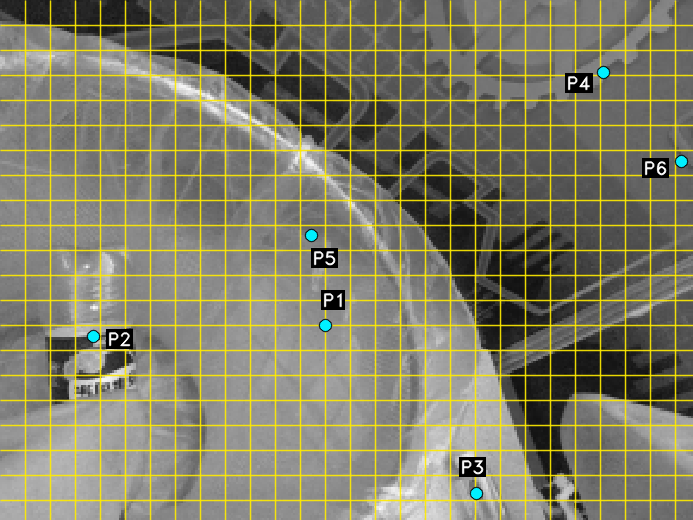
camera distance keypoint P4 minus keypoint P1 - 0.152 meters
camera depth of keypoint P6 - 0.569 meters
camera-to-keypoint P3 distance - 0.598 meters
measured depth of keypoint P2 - 0.287 meters
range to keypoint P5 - 0.314 meters
